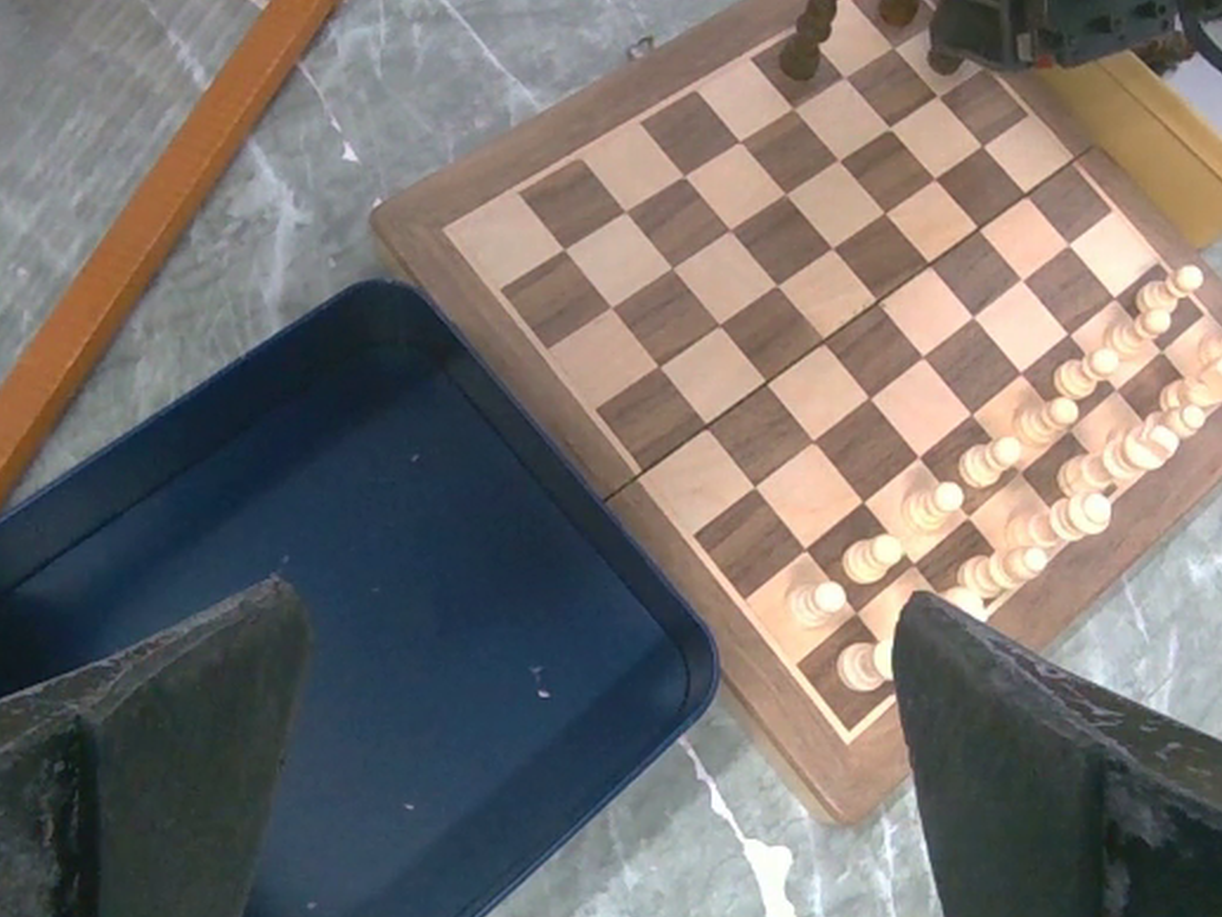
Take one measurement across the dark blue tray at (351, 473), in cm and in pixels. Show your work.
Real span ≈ 19.8 cm
Opposite edges: (152, 421), (509, 889)
Span in the image = sqrt((509 - 152)^2 + (889 - 421)^2) = 589 px
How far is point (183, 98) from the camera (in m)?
0.414
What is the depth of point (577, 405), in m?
0.380
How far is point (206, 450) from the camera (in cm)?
37.0
